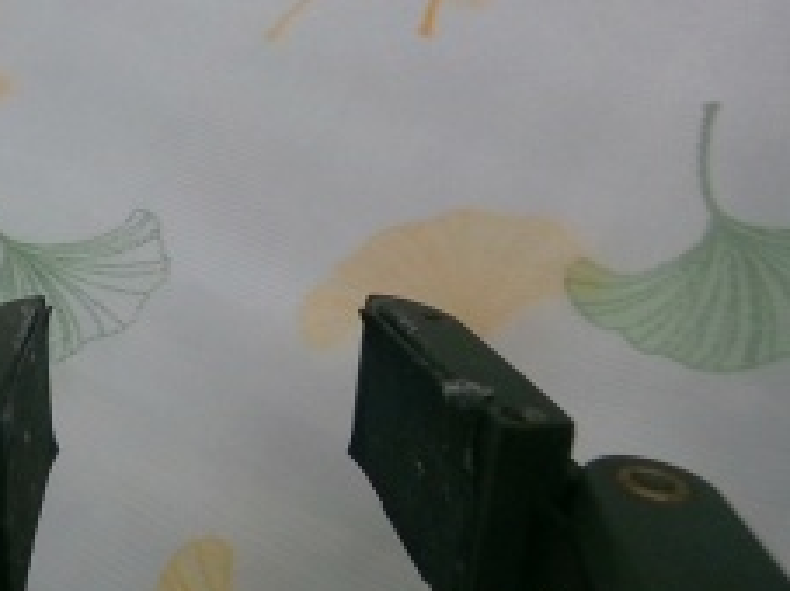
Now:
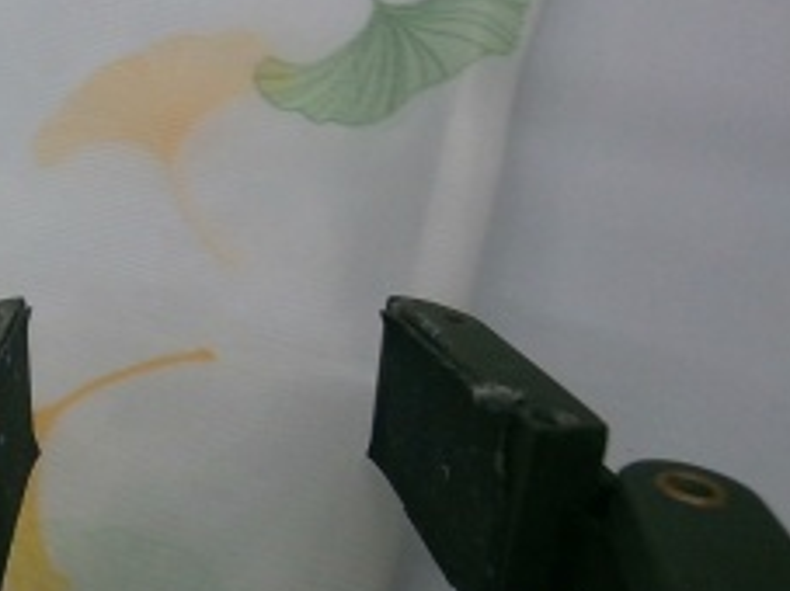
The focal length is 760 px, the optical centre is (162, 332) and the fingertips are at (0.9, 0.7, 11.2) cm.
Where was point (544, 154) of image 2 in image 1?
out of view
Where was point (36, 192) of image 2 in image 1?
[306, 378]
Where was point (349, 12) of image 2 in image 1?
[679, 218]
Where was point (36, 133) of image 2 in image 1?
[302, 302]
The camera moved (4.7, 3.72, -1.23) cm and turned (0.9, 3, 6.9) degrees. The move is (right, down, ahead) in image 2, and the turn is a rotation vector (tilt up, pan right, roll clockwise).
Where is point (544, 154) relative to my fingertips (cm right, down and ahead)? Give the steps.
In image 1: out of view, so can't triangulate
Estimated depth ≈ 13.6 cm
Right of the camera = (x − centre x) × depth / focal length = (544 − 162) × 13.6 / 760 = 6.8 cm
Down from the camera = (y − centre y) × depth / focal length = (154 − 332) × 13.6 / 760 = -3.2 cm
From the fingertips = (right, down, depth) − fingertips = (6.8, -3.2, 13.6) − (0.9, 0.7, 11.2) = (5.9, -3.9, 2.4) cm
Between the fingers? no
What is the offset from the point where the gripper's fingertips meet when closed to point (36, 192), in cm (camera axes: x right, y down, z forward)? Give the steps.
In image 1: (306, 378)
Lens distortion: small
Corrected for the turn = (306, 378) rotated by (-0.9, -3, -6.9) degrees = (270, 374)
Disparity in x = 270 − 36 = 234 px
Pixels from centre = 270 − 162 = 108 px
Depth = (focal length × move right − pixels from centre × move ahead) / disparity = (760 × 4.7 − 108 × (-1.23)) / 234 = (3572 − (-132.84)) / 234 = 3704.84 / 234 = 15.8 cm
Right of the camera = (x − centre x) × depth / focal length = (36 − 162) × 15.8 / 760 = -2.6 cm
Down from the camera = (y − centre y) × depth / focal length = (192 − 332) × 15.8 / 760 = -2.9 cm
From the fingertips = (right, down, depth) − fingertips = (-2.6, -2.9, 15.8) − (0.9, 0.7, 11.2) = (-3.5, -3.6, 4.6) cm
Between the fingers? no
